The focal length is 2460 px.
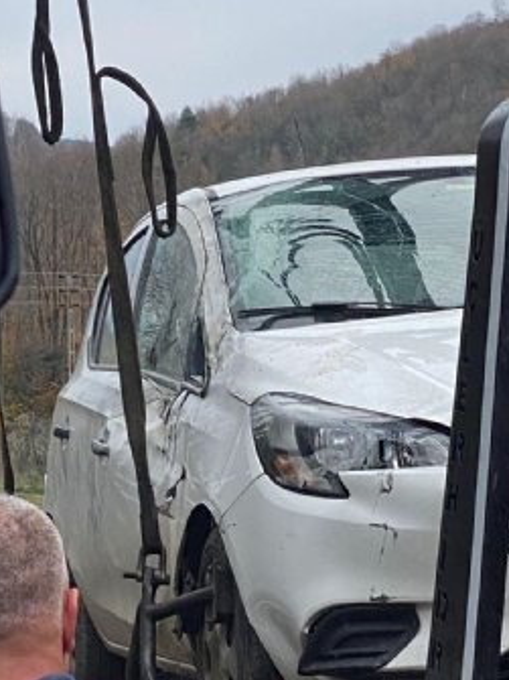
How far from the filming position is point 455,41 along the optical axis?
13989 millimetres

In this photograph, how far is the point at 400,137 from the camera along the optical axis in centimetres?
1138

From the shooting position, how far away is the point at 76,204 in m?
16.8

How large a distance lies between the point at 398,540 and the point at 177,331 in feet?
5.28

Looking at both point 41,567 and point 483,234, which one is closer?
point 41,567

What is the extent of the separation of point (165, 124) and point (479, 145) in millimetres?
966

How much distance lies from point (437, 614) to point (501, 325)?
49cm

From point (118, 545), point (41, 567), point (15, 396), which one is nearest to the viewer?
point (41, 567)

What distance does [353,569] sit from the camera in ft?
17.6

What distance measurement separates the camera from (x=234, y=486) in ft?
18.7

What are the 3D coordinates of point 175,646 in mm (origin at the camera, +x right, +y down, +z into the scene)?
(-205, 794, 6370)

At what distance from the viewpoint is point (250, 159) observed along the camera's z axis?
37.1 feet

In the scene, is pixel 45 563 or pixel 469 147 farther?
pixel 469 147

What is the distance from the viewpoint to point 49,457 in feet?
26.0

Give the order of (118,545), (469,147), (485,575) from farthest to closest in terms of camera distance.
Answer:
(469,147), (118,545), (485,575)

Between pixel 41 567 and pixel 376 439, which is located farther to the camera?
pixel 376 439

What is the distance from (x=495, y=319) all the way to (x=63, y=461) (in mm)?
3819

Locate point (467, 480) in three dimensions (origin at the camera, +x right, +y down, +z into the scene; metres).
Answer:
(0.35, 0.23, 3.98)

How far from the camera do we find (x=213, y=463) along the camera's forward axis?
5.89 m

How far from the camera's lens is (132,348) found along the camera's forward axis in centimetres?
442

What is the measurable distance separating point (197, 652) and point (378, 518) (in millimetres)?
846

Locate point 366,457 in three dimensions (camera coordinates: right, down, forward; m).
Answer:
(0.24, 0.26, 5.40)

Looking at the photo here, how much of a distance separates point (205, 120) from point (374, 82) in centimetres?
378
